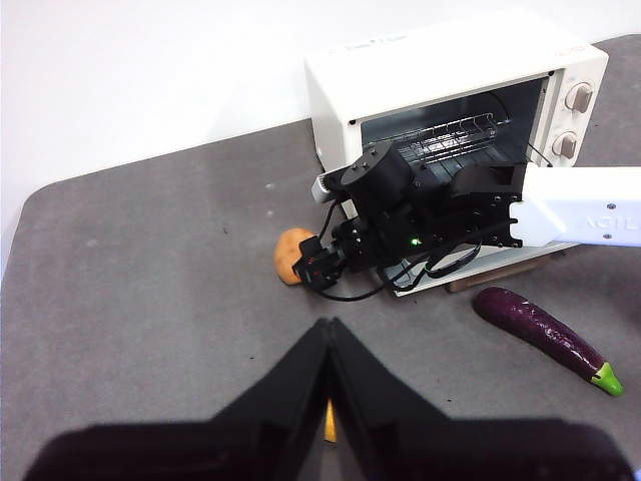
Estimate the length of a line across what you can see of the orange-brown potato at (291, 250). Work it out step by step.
Actual size: about 7.5 cm
Opposite edges: (282, 280), (298, 227)
Size in the image = sqrt((298 - 282)^2 + (280 - 227)^2) = 55 px
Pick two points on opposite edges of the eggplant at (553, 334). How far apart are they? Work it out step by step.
Actual size: about 3.7 cm
Opposite edges: (544, 352), (561, 323)
Size in the image = sqrt((561 - 544)^2 + (352 - 323)^2) = 34 px
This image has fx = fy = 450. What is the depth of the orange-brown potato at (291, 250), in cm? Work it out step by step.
Depth = focal length * actual size / size in the image = 450 * 7.5 / 55 = 61.4 cm
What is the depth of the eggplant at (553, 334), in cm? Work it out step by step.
Depth = focal length * actual size / size in the image = 450 * 3.7 / 34 = 49.0 cm
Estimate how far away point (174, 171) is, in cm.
84.9
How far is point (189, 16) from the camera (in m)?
0.756
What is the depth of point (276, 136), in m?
0.897
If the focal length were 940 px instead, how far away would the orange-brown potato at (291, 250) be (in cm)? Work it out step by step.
Depth = focal length * actual size / size in the image = 940 * 7.5 / 55 = 128.2 cm
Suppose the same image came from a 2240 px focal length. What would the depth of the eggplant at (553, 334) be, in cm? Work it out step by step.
Depth = focal length * actual size / size in the image = 2240 * 3.7 / 34 = 243.8 cm
